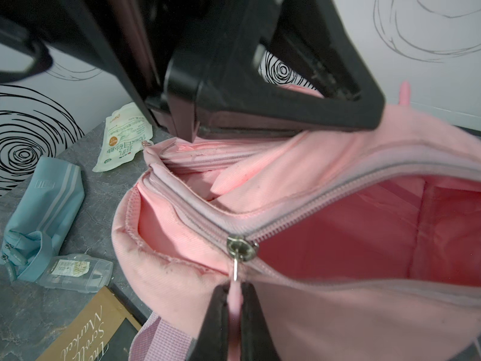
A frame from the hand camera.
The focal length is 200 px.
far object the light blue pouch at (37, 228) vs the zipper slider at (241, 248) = the light blue pouch
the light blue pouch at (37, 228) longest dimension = 233 millimetres
